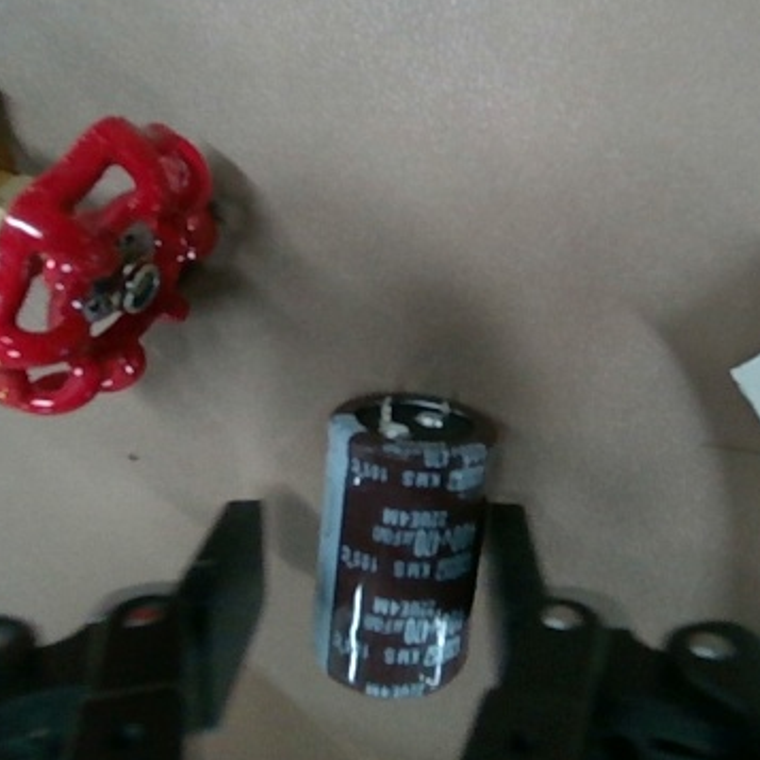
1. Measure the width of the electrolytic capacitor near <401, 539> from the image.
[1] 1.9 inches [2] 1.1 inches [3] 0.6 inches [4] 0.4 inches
[2] 1.1 inches
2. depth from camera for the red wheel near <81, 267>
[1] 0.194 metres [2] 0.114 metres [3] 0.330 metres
[2] 0.114 metres
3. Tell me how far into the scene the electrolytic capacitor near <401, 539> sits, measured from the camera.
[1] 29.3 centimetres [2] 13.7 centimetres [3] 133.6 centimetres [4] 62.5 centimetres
[2] 13.7 centimetres
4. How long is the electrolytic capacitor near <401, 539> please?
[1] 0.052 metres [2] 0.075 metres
[1] 0.052 metres
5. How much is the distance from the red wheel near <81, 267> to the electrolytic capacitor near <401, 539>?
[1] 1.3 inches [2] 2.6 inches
[2] 2.6 inches
